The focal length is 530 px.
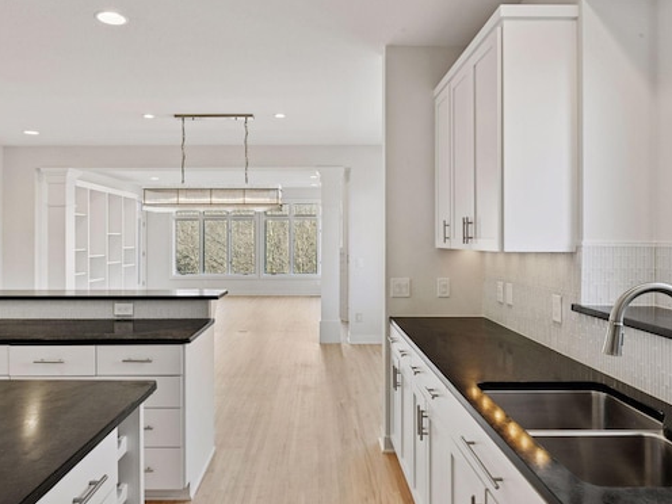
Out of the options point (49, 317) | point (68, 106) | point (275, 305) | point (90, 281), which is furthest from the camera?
point (275, 305)

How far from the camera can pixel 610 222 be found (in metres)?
2.13

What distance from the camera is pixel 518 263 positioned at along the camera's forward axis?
2.87 metres

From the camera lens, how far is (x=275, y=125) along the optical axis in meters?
5.77

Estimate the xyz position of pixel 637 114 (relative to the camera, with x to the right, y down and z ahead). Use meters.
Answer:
(1.18, -0.54, 2.09)

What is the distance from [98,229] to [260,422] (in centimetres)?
682

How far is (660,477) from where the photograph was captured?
54.8 inches

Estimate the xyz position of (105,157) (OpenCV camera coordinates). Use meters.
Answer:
(-3.01, -1.23, 6.91)

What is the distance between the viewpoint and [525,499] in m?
1.20

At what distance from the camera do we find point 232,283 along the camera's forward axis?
1370cm

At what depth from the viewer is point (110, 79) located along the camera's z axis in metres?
4.11

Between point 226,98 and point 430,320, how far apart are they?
2.73 m

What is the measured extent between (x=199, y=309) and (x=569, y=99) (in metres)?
2.38

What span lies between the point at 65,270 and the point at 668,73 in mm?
7282

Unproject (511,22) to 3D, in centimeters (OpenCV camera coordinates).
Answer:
(73, -95, 220)

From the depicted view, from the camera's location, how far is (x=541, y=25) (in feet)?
7.19

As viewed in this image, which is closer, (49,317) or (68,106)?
(49,317)

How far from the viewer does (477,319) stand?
3.34m

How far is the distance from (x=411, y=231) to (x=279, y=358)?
3.48 meters

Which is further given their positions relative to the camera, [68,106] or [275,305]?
[275,305]

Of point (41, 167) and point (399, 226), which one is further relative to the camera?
point (41, 167)

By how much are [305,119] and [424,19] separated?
2.62 metres

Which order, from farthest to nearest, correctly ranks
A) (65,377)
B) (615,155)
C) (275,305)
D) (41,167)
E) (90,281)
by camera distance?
(275,305)
(90,281)
(41,167)
(65,377)
(615,155)
